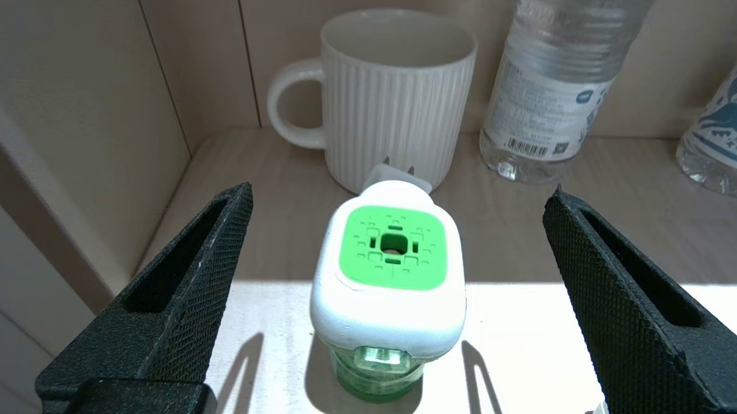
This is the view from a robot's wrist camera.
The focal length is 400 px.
farthest of the spot at column 274, row 299 and the spot at column 698, row 249: The spot at column 698, row 249.
the spot at column 210, row 132 to the spot at column 418, row 244 dist: 245 millimetres.
spatial distance the spot at column 251, row 99 to the spot at column 274, row 299: 171 millimetres.
straight-line distance the spot at column 698, row 249 to the spot at column 165, row 28: 362 millimetres.
